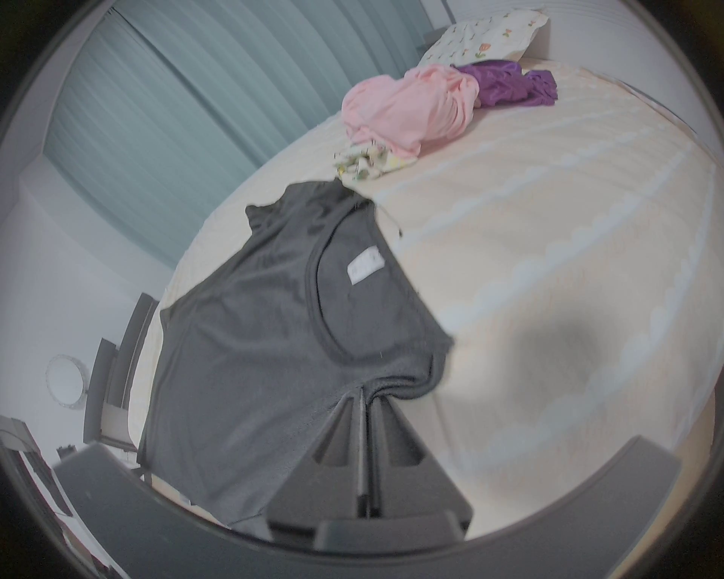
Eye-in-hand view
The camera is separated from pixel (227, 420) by 6.1 inches.
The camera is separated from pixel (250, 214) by 12.9 inches.
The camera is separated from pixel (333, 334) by 5.8 inches.
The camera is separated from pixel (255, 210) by 13.0 inches.
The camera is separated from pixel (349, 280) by 6.5 inches.
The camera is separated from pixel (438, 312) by 4.7 inches.
